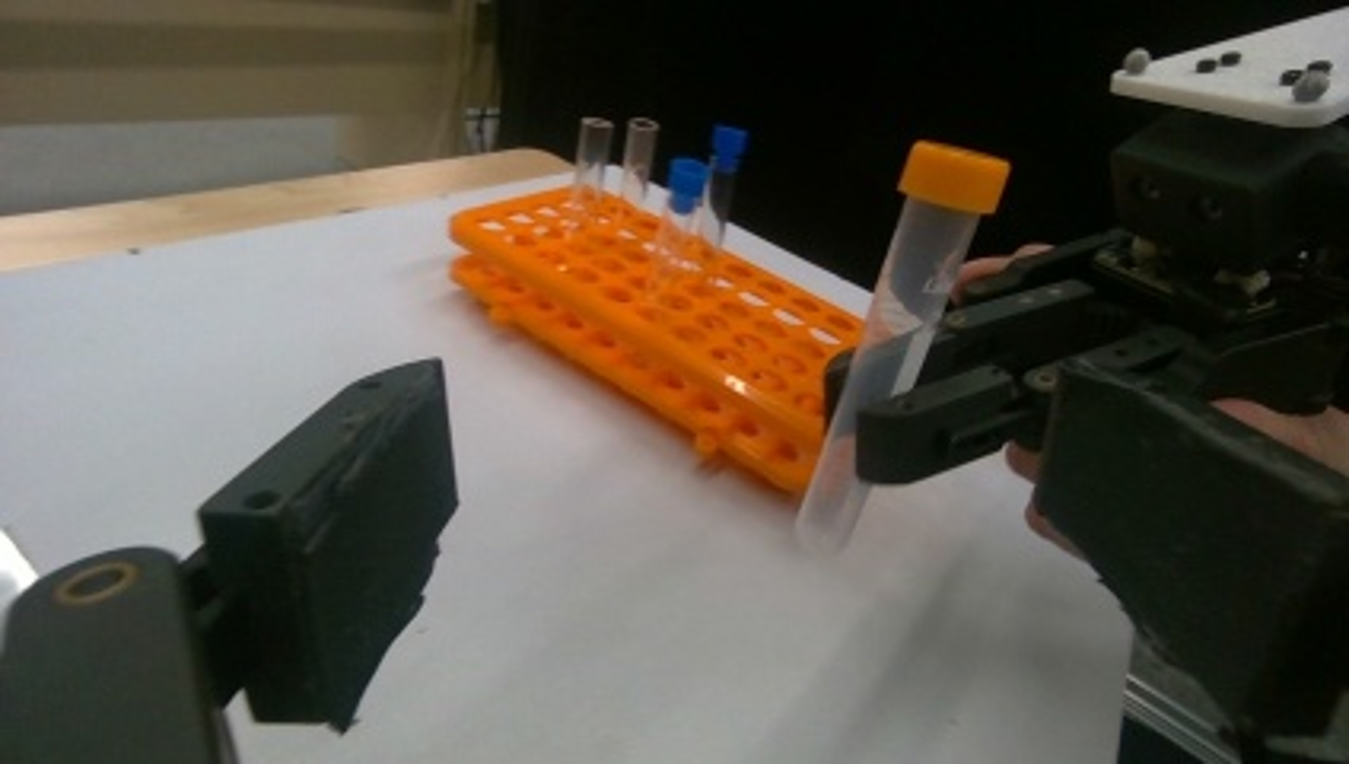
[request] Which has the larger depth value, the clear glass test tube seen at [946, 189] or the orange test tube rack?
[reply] the orange test tube rack
